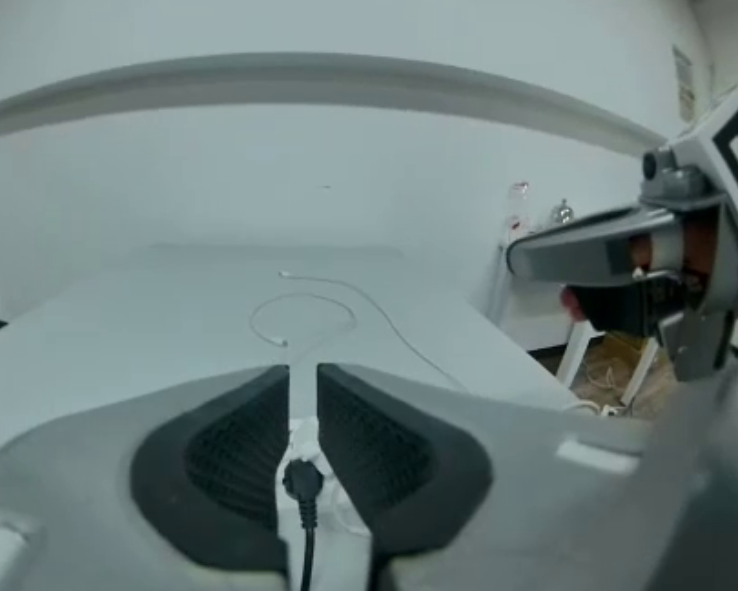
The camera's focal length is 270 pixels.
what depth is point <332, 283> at 73.4 centimetres
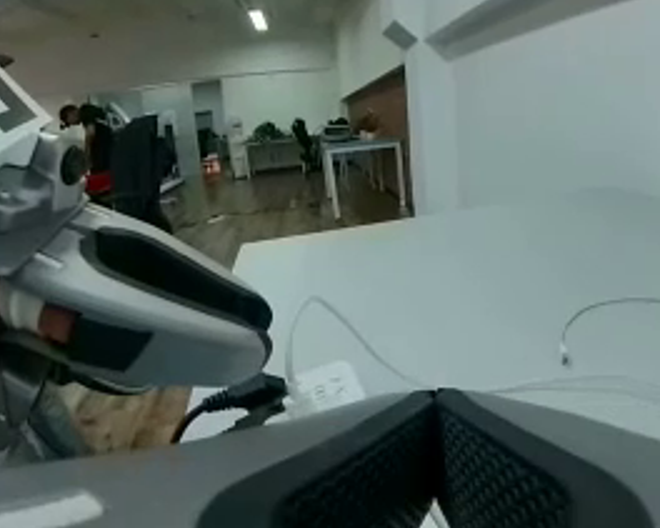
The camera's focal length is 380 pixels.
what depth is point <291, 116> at 588.0 centimetres
